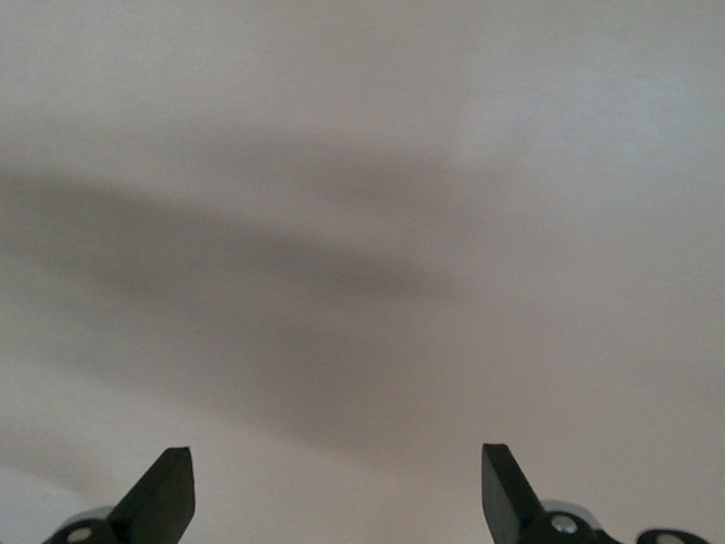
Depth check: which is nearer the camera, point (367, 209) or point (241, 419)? point (367, 209)
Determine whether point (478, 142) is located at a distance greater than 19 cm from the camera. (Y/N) Y
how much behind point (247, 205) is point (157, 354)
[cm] approximately 7.4 cm
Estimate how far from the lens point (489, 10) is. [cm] approximately 36.5 cm
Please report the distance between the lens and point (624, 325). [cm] approximately 40.0 cm
